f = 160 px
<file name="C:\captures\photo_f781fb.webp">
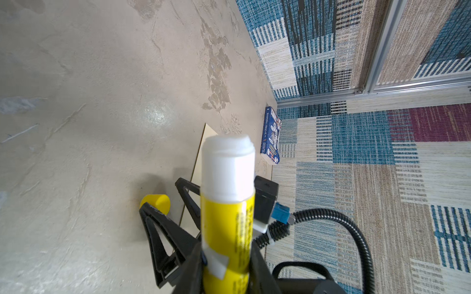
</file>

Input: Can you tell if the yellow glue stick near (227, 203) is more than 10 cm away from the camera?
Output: no
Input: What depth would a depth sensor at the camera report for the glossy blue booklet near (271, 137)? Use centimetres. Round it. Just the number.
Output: 66
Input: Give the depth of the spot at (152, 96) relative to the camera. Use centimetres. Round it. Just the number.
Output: 23
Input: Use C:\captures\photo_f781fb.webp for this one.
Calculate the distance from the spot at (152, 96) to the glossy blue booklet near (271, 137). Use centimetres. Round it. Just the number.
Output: 52
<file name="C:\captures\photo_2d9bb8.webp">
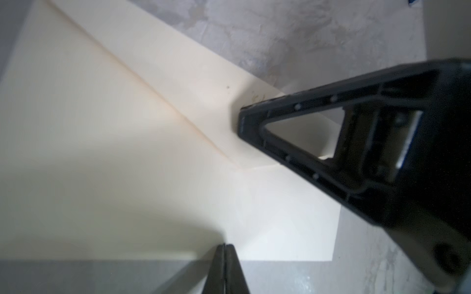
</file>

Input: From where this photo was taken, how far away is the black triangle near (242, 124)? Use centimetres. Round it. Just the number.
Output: 9
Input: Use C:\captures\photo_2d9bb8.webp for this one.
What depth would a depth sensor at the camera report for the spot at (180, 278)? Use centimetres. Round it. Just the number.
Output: 9
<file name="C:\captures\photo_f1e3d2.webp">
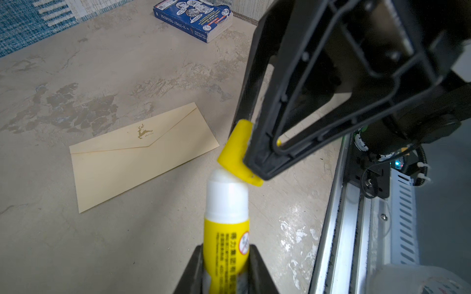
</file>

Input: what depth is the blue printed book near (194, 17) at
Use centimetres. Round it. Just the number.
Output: 46
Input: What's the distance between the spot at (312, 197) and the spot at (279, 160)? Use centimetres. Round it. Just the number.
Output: 24
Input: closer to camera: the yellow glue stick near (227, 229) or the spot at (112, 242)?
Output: yellow glue stick near (227, 229)
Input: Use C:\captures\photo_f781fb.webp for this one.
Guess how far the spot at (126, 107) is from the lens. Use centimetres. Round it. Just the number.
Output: 20
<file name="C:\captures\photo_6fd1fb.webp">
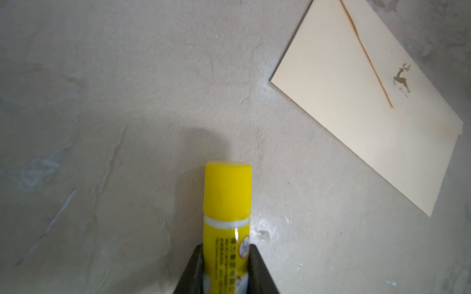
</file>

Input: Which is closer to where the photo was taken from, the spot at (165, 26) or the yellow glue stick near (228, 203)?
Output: yellow glue stick near (228, 203)
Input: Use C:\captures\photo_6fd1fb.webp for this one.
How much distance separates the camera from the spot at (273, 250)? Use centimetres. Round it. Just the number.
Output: 12
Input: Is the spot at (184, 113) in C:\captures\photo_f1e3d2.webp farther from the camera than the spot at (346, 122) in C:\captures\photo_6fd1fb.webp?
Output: yes
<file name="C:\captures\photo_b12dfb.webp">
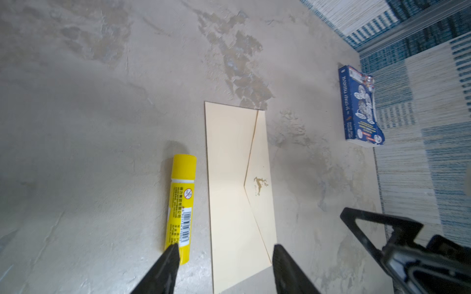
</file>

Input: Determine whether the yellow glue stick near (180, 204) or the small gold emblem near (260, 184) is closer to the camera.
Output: yellow glue stick
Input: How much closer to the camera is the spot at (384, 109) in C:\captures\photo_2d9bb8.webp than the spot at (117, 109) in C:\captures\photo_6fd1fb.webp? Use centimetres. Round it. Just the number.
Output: 2
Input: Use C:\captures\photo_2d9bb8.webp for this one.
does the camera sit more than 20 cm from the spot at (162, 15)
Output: no
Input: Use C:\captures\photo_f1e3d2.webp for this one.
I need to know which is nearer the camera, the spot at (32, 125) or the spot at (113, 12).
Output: spot at (32, 125)
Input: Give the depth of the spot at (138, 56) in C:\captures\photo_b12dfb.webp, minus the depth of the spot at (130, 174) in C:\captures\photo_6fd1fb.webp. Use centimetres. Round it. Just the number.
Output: 9
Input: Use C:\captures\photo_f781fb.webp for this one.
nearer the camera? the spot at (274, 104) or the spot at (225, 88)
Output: spot at (225, 88)
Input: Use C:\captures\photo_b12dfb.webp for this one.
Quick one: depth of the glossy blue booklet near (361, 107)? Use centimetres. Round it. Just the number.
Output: 44
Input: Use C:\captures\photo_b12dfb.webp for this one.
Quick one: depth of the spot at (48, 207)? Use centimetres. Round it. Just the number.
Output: 13
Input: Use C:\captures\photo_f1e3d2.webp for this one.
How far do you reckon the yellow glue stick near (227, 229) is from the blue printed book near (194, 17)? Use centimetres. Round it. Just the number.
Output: 53
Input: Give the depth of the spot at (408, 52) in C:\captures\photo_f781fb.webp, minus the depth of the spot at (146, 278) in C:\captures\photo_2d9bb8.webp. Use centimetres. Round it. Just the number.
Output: 46
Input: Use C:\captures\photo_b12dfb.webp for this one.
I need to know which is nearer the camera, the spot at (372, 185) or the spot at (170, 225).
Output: spot at (170, 225)
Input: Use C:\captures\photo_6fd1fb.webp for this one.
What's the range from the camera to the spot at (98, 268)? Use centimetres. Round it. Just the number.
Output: 9
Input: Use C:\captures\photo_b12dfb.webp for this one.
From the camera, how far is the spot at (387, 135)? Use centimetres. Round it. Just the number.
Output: 53
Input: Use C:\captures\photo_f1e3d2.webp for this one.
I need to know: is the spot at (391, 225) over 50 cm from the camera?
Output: no
